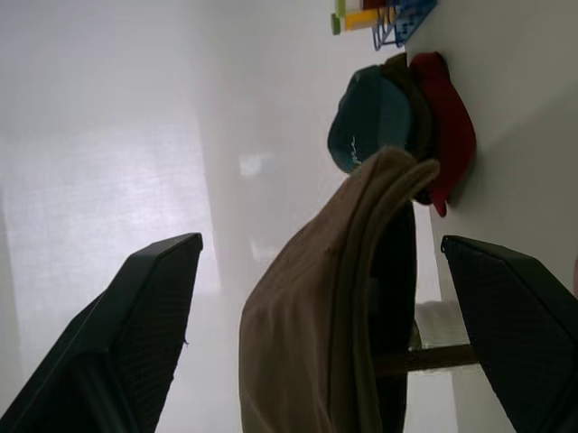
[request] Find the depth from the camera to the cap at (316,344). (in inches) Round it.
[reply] around 4 inches
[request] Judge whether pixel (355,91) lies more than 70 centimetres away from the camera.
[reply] nope
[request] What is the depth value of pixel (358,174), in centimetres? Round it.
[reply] around 12 centimetres
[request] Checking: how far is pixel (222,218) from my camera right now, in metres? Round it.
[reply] around 0.82 metres
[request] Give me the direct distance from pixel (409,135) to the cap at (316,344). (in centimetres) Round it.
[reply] around 41 centimetres
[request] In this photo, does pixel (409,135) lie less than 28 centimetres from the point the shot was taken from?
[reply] nope
